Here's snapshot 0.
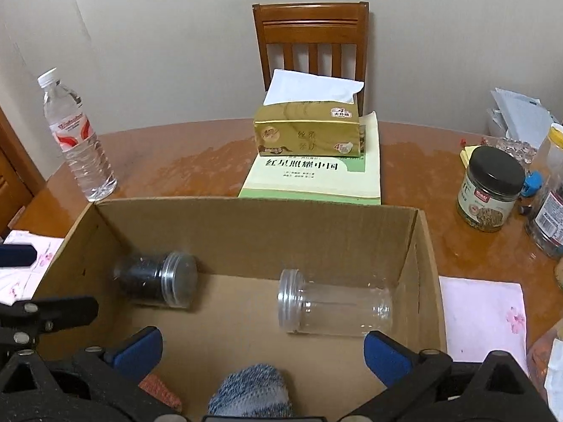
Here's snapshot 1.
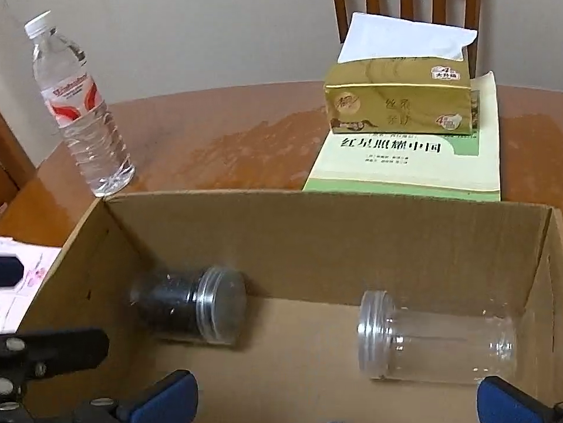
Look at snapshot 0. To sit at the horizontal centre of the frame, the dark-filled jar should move right.
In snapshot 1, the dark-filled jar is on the left.
